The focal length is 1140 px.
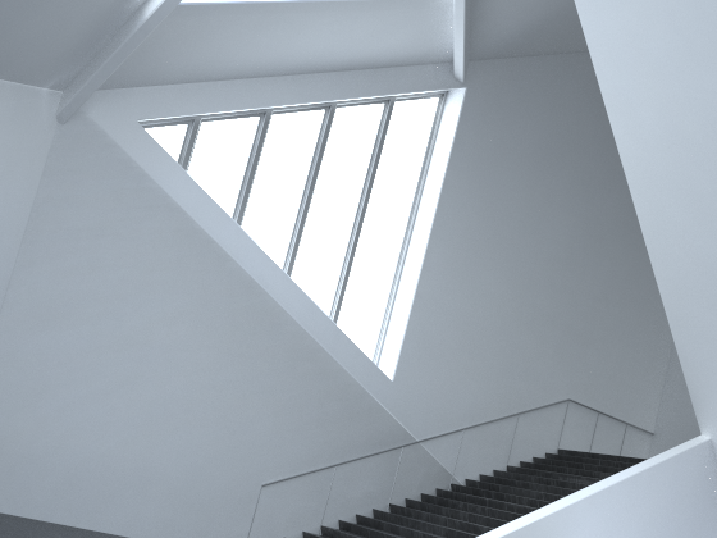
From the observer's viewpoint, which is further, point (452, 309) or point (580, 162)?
point (580, 162)

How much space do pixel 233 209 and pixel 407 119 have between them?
4.44 meters

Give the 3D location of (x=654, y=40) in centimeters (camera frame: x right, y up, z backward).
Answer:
(335, 257, -1295)

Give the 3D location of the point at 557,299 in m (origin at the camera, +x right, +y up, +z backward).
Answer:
(4.23, -0.64, -24.06)

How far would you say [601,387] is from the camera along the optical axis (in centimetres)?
2513

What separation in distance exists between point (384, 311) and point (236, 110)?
201 inches

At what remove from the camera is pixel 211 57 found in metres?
17.5

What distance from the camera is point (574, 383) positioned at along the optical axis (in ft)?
80.4

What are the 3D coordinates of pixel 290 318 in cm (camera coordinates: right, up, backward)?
(-117, -84, -1937)

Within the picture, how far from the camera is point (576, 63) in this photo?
24.3m

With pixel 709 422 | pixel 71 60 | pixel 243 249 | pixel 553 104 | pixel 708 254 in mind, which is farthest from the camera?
pixel 553 104

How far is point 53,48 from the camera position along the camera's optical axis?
1487 cm

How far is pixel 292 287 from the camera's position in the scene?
63.7 ft

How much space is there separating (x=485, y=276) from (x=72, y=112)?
9.33m

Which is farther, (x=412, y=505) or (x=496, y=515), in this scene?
(x=412, y=505)

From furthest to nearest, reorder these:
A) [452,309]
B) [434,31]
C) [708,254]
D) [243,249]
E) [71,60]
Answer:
[452,309] > [434,31] > [243,249] > [71,60] > [708,254]

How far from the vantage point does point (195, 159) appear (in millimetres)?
18822

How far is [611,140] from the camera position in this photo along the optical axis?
990 inches

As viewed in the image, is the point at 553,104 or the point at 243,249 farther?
the point at 553,104

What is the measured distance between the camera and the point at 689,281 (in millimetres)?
15302

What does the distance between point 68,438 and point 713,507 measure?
10070 millimetres

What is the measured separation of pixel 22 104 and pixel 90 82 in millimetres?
1044

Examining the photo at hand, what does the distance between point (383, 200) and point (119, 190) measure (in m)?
5.93
